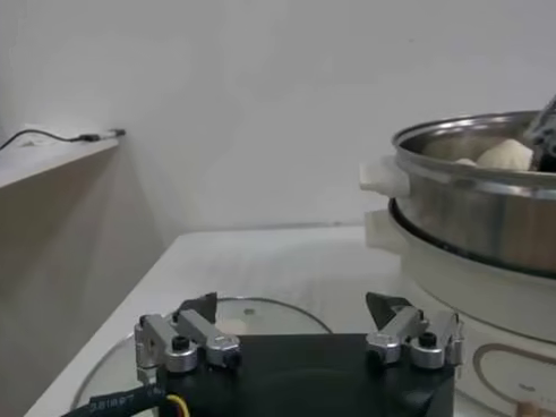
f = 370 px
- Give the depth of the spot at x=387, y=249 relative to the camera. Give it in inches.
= 14.5
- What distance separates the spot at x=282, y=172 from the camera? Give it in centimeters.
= 70.7
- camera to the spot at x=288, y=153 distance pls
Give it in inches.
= 27.3
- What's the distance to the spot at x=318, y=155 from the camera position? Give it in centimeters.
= 69.0
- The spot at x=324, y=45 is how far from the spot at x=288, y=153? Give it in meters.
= 0.193
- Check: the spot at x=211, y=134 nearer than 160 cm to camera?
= Yes.
